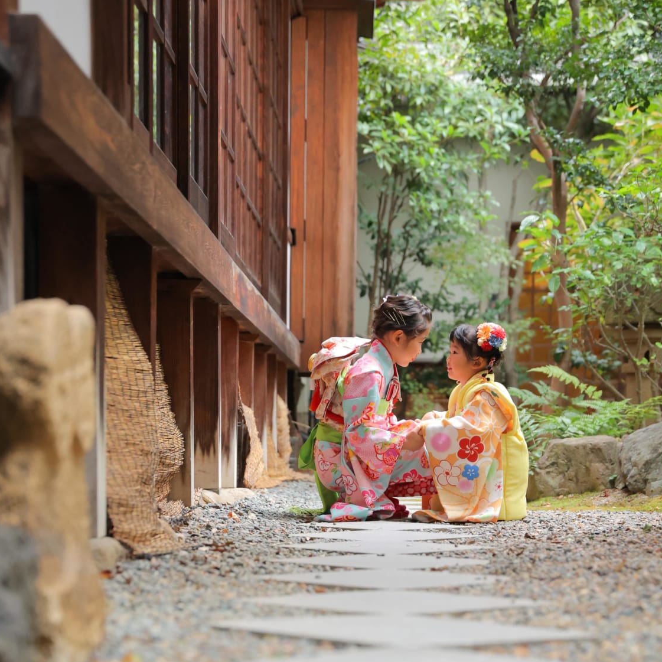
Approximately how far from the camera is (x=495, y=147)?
11813mm

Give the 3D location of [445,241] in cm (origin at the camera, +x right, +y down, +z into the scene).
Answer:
(159, -125, 1223)

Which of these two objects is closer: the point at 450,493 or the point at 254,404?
the point at 450,493

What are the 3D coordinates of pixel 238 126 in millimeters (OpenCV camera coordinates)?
(-626, -1377, 5913)

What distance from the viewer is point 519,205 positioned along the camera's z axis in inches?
516

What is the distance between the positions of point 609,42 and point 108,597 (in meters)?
7.79

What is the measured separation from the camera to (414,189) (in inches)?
463

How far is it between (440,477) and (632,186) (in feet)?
12.2

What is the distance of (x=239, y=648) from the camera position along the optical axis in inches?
67.7

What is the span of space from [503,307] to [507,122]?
2.61 metres

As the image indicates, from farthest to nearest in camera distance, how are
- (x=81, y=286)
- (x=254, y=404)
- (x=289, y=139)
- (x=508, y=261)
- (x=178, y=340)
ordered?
(x=508, y=261) > (x=289, y=139) > (x=254, y=404) > (x=178, y=340) > (x=81, y=286)

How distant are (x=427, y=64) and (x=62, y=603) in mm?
11034

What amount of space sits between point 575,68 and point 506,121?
11.7ft

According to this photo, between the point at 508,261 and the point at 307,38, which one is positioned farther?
the point at 508,261

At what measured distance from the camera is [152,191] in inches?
118

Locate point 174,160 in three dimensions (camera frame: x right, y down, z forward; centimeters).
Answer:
(-72, -79, 405)

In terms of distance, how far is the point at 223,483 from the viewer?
536 centimetres

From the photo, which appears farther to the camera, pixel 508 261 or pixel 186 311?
pixel 508 261

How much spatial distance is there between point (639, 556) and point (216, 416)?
8.84ft

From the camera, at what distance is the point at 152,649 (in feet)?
5.65

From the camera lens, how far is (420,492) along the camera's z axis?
449cm

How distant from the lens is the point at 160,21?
3.76 m

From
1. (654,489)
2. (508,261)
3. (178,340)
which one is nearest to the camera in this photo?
(178,340)
